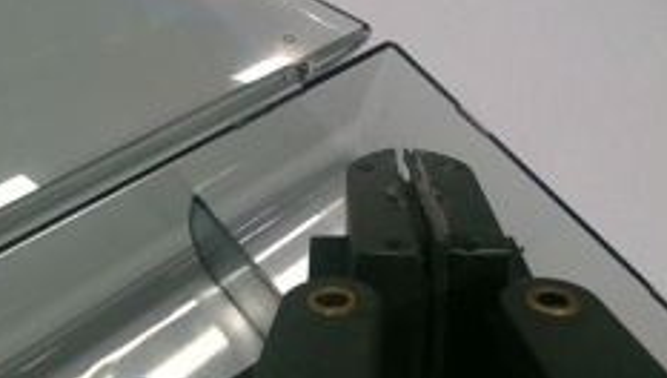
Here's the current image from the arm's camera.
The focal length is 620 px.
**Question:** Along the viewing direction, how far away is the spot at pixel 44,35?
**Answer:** 19.1cm

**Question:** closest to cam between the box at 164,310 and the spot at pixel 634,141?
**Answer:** the box at 164,310

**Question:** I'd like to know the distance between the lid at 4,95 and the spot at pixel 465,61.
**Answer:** 15.6cm

